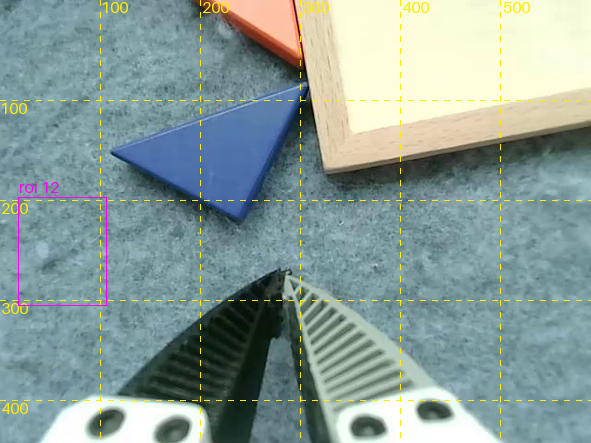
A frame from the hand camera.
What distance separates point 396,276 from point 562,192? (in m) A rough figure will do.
0.06 meters.
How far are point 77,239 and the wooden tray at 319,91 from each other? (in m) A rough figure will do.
0.09 meters.
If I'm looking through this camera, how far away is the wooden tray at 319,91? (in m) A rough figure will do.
0.13 meters.
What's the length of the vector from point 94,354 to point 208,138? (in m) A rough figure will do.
0.08 meters.
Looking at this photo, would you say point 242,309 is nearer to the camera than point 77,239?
Yes.
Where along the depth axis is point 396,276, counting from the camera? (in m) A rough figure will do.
0.13 meters.
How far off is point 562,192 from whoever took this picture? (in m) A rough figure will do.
0.13 meters.
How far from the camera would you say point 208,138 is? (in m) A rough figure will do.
0.13 meters.
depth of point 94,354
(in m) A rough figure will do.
0.14 meters.
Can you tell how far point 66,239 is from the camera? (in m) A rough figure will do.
0.14 meters.
